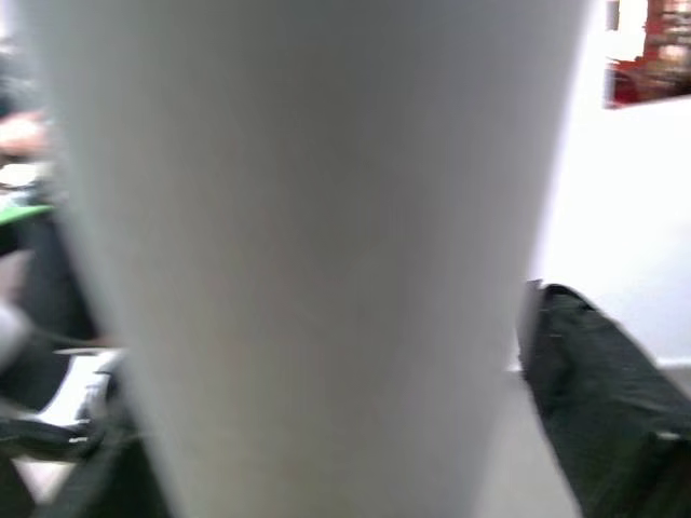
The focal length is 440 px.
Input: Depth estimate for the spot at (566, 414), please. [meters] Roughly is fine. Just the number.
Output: 0.07
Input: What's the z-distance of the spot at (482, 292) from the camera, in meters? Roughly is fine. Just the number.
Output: 0.05
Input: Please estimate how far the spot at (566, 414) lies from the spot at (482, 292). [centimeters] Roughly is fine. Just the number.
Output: 3
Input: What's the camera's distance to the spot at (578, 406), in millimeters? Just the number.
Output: 65
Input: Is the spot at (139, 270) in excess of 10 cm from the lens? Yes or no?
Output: no
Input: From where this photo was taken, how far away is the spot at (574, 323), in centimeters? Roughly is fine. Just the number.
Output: 7
